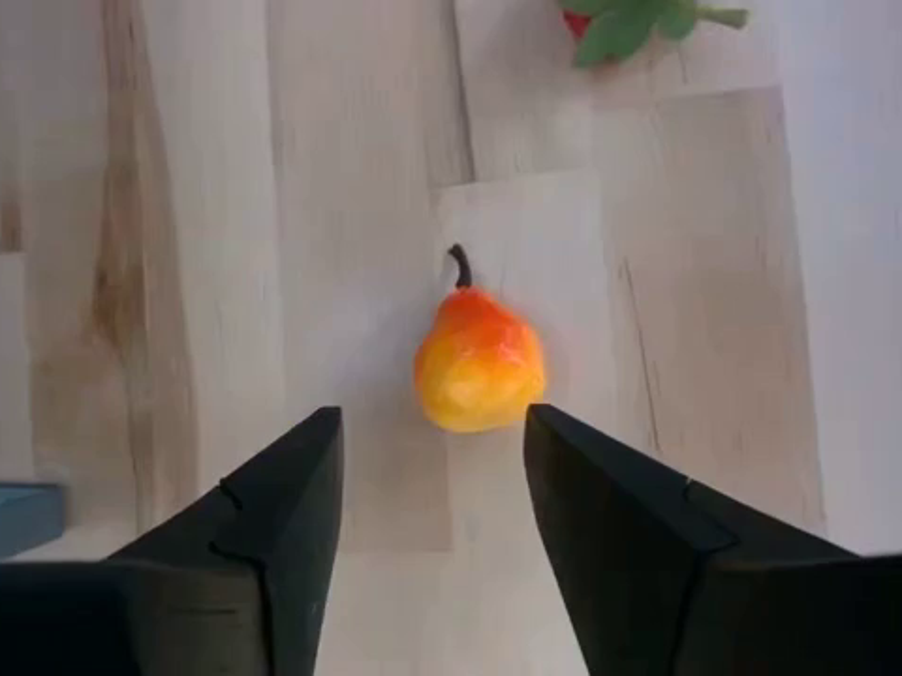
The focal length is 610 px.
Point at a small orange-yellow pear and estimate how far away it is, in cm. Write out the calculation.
Pixel: (478, 363)
Edge pixels: (429, 330), (546, 367)
Apparent size = sqrt((546 - 429)**2 + (367 - 330)**2) = 123 px
Physical size ~ 2.8 cm
Depth = focal length * physical size / apparent size = 610 * 2.8 / 123 = 13.9 cm
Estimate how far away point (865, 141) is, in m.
0.143
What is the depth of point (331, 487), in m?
0.090
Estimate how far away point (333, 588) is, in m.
0.169
